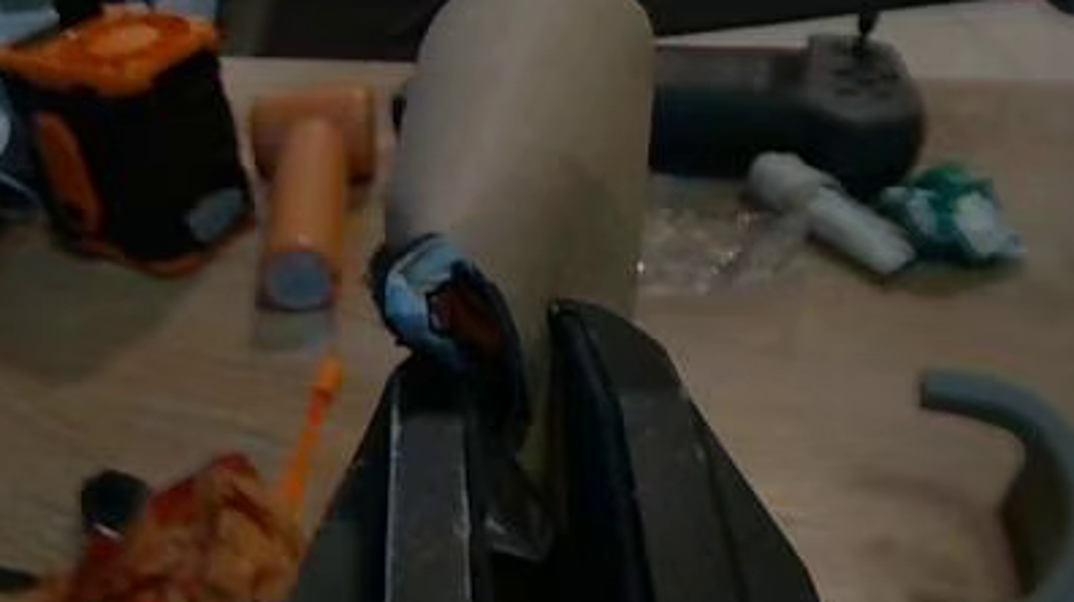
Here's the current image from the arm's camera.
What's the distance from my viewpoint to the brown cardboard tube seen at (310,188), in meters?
That's 0.417 m.
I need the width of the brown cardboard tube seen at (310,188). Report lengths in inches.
My estimate is 1.0 in.
